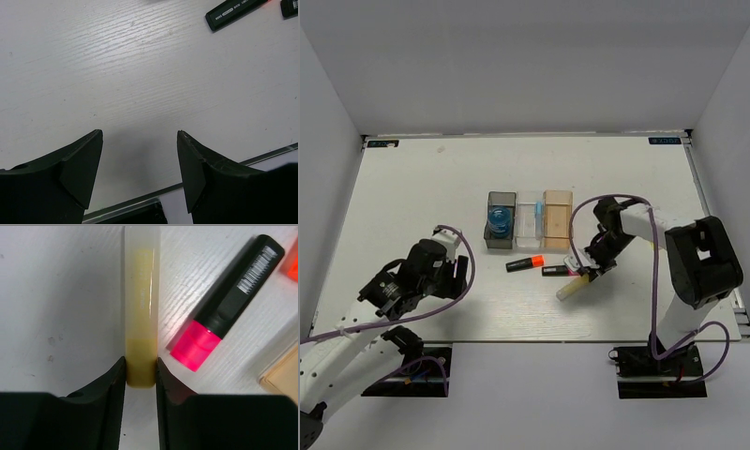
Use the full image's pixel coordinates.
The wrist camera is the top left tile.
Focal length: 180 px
The gripper's remaining advance to be level with the orange-ended highlighter near (235, 12) is fifteen centimetres.
The orange-ended highlighter near (235, 12) is positioned to the gripper's right.
